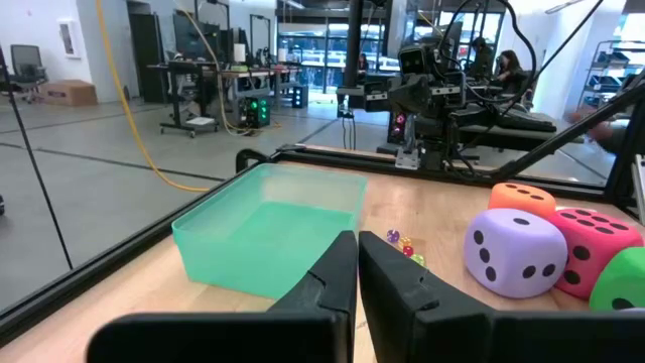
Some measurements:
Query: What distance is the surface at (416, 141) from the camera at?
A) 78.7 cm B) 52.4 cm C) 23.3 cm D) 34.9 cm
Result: A
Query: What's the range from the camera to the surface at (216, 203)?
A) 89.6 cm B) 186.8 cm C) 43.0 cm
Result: C
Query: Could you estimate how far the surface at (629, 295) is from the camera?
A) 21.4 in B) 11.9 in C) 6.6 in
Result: B
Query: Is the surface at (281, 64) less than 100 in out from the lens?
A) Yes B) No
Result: B
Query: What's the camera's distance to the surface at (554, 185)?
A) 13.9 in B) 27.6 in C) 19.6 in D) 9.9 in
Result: B
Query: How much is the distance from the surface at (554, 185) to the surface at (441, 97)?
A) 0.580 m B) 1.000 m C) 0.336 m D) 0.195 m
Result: C
